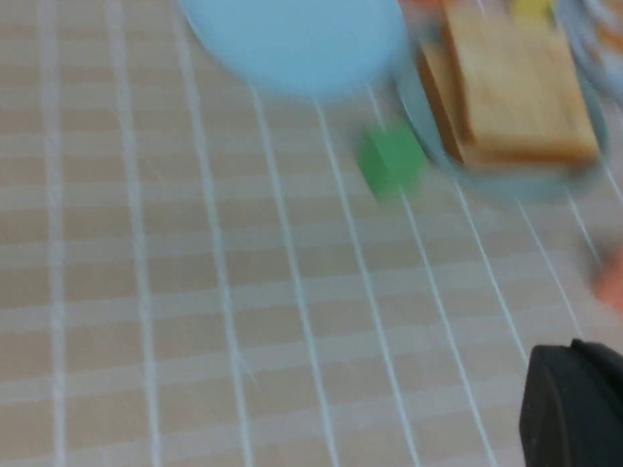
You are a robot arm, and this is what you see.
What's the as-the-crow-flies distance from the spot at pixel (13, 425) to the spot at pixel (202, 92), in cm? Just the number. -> 26.7
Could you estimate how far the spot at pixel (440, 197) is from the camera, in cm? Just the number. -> 46.3
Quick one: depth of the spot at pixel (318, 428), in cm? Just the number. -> 35.1
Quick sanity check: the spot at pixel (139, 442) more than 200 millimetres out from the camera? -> yes
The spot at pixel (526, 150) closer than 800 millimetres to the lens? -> yes
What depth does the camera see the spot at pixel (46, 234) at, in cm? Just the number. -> 38.5
